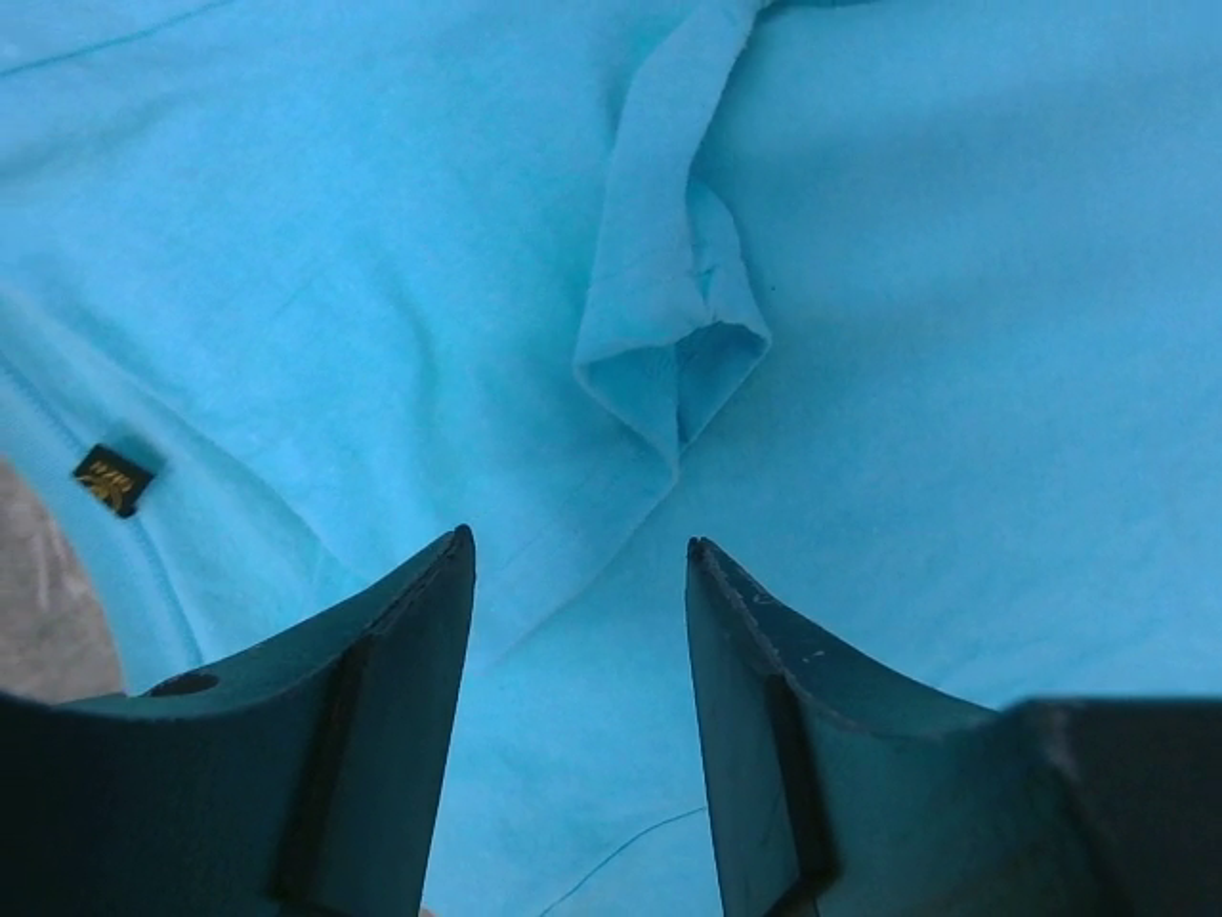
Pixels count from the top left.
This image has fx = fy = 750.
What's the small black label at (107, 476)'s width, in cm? 1.6
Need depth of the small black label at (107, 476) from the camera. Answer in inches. 7.7
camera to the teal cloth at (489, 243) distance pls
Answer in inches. 7.3
